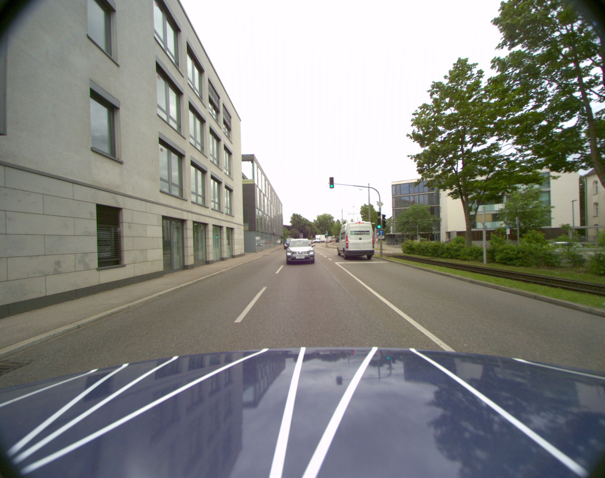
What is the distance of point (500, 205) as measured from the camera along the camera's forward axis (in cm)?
3261

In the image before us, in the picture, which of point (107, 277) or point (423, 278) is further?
point (423, 278)

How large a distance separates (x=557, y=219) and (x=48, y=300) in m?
49.1

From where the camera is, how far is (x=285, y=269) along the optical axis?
39.6ft

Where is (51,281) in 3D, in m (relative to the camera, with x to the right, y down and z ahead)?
(-6.39, 1.02, 5.38)

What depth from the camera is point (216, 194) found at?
16.8m

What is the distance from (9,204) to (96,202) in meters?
1.99

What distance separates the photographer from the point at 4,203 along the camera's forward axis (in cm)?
455

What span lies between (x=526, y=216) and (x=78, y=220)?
129 feet

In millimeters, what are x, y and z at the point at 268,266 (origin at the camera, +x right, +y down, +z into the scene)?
(-2311, 1623, 13762)

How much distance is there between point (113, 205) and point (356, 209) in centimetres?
3267

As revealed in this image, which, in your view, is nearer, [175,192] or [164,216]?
[164,216]

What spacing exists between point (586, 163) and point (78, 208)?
1943 centimetres

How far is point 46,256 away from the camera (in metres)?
5.28

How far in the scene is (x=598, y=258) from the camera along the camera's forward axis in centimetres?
742

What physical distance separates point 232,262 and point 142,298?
10454 mm

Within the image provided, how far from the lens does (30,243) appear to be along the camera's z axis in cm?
497

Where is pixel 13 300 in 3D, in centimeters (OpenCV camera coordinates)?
(-635, 128, 465)

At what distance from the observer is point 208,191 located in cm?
1438

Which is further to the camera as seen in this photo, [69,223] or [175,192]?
[175,192]

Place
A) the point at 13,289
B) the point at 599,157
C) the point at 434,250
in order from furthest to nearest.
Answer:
the point at 434,250 > the point at 599,157 > the point at 13,289

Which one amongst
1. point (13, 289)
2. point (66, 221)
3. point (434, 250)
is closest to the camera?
point (13, 289)

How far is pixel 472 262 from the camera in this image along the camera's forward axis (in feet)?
41.9
